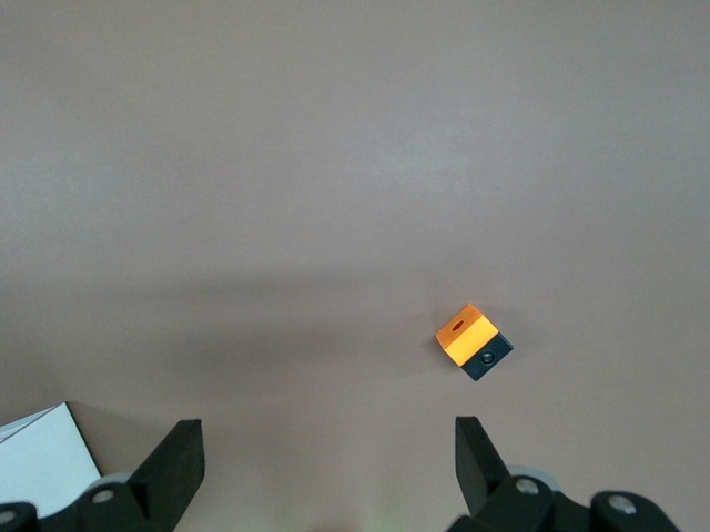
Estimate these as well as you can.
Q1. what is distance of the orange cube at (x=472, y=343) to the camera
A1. 22.7 in

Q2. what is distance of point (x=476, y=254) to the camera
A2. 24.9 in

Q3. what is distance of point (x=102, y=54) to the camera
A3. 23.4 in

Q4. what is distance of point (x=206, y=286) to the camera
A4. 25.3 in

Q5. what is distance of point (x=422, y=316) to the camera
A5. 25.5 in

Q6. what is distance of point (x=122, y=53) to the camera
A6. 23.4 in

